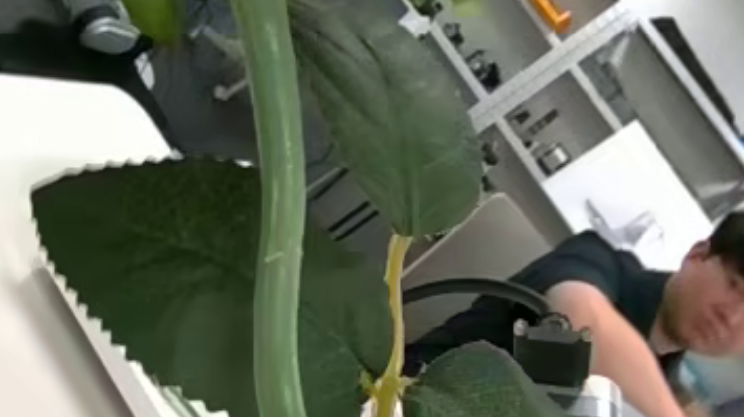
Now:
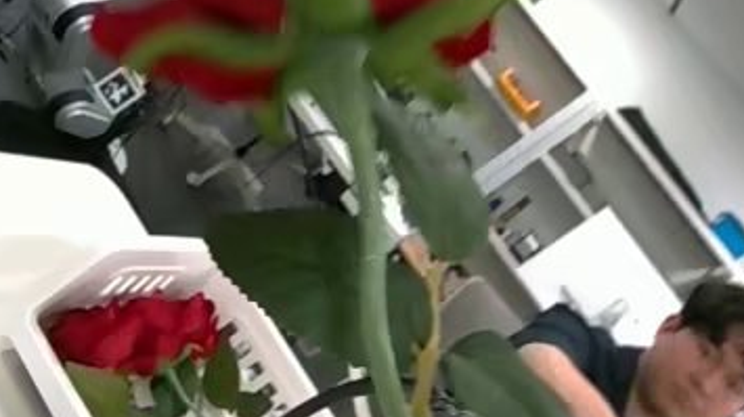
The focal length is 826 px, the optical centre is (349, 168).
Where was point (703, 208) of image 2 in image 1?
[734, 121]
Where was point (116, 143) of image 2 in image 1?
[143, 58]
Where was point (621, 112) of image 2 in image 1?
[654, 22]
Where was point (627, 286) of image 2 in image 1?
[654, 199]
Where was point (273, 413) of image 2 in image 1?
hidden
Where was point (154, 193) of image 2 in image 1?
[181, 108]
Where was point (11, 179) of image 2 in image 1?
[38, 103]
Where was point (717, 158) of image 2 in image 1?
out of view
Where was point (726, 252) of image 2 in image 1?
out of view
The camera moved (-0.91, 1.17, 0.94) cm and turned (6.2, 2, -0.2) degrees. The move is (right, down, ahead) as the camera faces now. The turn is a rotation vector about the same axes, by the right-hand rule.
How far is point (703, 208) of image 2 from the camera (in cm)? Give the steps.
In image 1: (734, 121)
Lens distortion: small
Corrected for the turn = (734, 121) rotated by (-6.2, -2, 0.2) degrees = (699, 212)
Disparity in x = 699 - 703 = -4 px, too small to triangulate
Depth ≈ 528.8 cm
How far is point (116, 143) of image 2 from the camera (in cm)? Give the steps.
In image 1: (143, 58)
Lens distortion: small
Corrected for the turn = (143, 58) rotated by (-6.2, -2, 0.2) degrees = (114, 147)
Disparity in y = 147 - 143 = 4 px, too small to triangulate
Depth ≈ 266.1 cm
